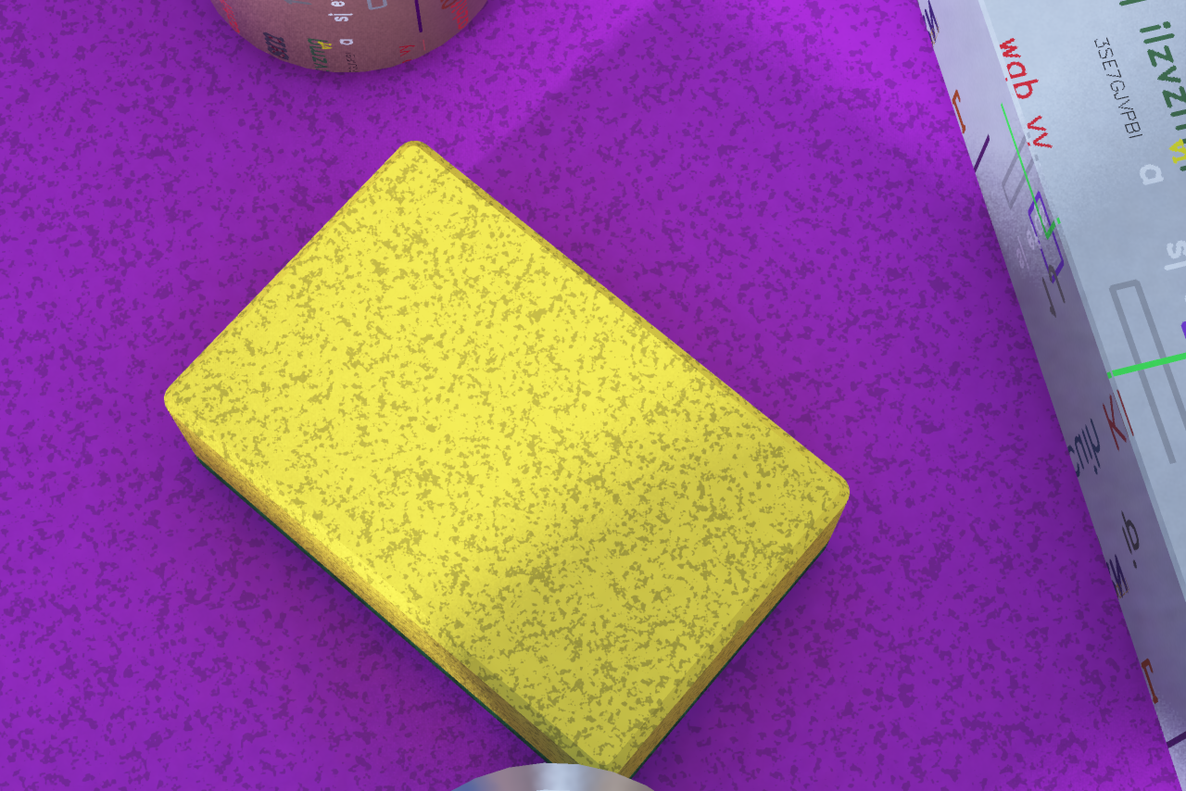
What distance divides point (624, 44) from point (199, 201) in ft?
0.314

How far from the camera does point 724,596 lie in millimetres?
381

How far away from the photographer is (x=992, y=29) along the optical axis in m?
0.416

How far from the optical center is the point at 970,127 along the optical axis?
0.444 meters

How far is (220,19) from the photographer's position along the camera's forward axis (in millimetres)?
459

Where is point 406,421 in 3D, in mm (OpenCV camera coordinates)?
(-34, 5, 391)

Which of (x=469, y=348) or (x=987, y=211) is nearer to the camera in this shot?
(x=469, y=348)

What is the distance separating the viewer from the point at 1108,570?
0.422 metres

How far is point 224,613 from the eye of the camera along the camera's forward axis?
1.377ft

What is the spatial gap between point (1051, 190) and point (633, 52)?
3.94 inches

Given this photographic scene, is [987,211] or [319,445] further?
[987,211]

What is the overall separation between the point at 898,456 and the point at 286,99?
148mm

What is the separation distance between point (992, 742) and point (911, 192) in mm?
115

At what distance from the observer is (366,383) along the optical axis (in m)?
0.393

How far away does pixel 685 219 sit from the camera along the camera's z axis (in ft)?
1.462

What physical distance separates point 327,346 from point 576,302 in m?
0.047

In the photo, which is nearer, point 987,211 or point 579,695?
point 579,695

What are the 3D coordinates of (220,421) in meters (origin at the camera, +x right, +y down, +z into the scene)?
(-0.068, 0.005, 0.391)

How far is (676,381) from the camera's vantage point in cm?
39.4

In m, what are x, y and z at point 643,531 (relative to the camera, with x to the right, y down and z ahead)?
(0.009, 0.024, 0.385)

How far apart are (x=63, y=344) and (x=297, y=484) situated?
0.078 metres
